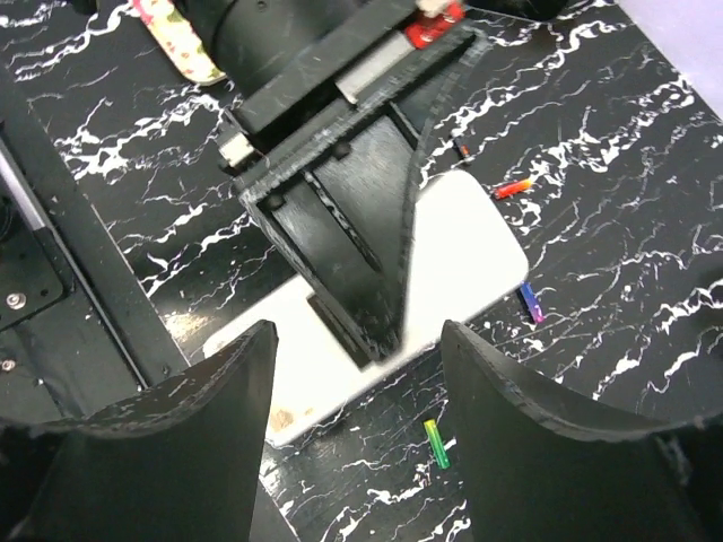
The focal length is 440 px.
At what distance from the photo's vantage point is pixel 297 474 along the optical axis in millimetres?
383

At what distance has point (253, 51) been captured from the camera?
0.153 meters

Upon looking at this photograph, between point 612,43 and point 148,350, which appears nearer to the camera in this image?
point 148,350

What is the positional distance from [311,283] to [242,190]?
4.1cm

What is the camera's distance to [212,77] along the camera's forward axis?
466 millimetres

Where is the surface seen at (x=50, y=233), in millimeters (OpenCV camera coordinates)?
(-292, -40, 405)

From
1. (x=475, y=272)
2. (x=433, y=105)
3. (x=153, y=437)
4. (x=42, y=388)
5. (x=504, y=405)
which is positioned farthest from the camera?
(x=42, y=388)

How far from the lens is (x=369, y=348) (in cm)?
17.2

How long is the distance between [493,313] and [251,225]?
259 millimetres

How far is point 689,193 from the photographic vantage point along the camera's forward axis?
0.532m

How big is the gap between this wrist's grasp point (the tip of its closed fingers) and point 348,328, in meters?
0.022

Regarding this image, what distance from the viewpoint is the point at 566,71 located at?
55.4 cm

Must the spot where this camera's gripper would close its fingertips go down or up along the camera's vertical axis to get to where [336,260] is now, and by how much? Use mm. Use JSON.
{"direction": "up", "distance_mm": 25}

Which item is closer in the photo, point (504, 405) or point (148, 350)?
point (504, 405)

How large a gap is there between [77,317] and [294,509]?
254mm

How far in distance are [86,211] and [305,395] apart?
1.173 feet

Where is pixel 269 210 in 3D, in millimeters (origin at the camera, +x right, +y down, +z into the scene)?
(-34, -23, 157)

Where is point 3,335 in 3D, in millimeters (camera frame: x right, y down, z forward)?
(-308, 51, 372)

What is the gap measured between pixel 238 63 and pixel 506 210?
0.384 metres

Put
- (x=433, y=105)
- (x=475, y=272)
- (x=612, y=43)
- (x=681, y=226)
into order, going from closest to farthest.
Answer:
(x=433, y=105)
(x=475, y=272)
(x=681, y=226)
(x=612, y=43)

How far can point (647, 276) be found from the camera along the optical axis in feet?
1.614

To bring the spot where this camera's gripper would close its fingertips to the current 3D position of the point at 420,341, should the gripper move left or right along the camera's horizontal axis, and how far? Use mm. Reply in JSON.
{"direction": "right", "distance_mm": 24}

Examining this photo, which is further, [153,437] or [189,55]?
[189,55]

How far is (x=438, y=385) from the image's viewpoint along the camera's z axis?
423 mm

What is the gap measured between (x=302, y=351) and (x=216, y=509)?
0.093 meters

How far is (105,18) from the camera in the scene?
473mm

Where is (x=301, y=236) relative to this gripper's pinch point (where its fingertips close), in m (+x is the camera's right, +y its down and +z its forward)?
(-0.022, -0.034, 0.013)
